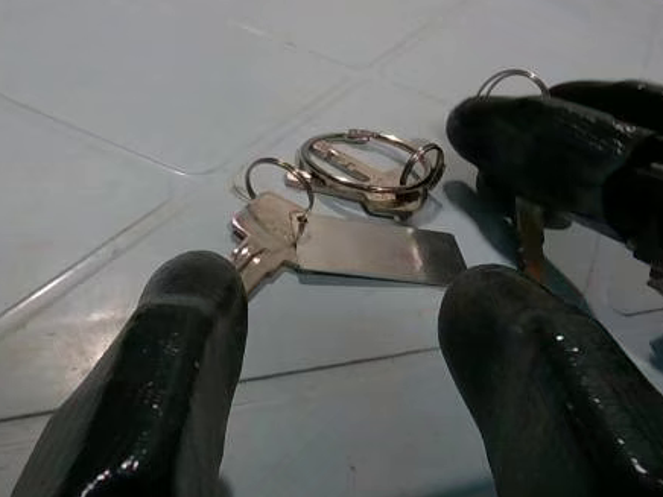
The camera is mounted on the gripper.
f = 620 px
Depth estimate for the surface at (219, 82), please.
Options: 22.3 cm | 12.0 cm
22.3 cm
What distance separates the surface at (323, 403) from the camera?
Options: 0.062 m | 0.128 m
0.128 m
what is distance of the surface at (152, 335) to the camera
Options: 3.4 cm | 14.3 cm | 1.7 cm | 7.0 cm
7.0 cm
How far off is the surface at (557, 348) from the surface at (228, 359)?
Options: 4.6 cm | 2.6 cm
4.6 cm
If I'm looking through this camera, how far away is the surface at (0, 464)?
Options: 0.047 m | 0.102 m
0.102 m
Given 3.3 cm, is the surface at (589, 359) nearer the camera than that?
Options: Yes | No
No
